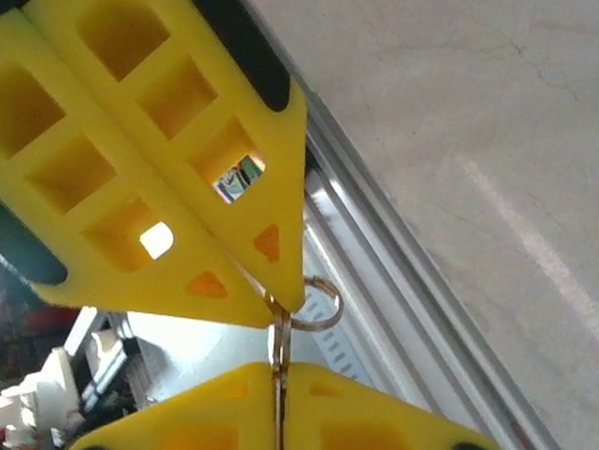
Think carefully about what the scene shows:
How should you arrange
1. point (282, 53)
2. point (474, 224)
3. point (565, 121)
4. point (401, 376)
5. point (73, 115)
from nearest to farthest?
point (73, 115)
point (565, 121)
point (474, 224)
point (401, 376)
point (282, 53)

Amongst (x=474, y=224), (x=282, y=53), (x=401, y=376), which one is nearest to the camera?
(x=474, y=224)

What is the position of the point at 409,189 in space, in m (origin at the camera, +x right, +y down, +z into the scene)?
(0.089, -0.029, 0.429)

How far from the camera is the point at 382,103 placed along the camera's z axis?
0.44 metres

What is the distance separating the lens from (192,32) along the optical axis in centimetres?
7.2

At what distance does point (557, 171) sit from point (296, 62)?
27.1 centimetres

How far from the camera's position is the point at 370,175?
1.492 ft

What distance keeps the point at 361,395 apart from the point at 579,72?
32.2 centimetres

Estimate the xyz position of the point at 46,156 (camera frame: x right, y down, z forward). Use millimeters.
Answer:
(-36, -10, 71)

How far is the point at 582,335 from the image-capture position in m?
0.34

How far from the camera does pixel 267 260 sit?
85mm

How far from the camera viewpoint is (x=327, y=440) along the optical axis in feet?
0.23

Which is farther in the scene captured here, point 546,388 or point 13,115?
point 546,388

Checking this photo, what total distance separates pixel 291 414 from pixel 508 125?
1.112 ft

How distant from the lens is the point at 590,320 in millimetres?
338

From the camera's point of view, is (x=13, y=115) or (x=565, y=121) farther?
(x=565, y=121)

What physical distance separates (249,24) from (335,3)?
1.415ft

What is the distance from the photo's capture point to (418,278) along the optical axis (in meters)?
0.43

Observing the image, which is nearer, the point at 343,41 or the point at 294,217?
the point at 294,217

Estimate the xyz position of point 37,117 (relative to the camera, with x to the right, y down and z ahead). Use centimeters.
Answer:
(-3.9, -1.6, 7.4)

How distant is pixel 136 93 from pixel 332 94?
424 mm

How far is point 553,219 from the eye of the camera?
1.141ft

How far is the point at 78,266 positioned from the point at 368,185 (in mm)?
394
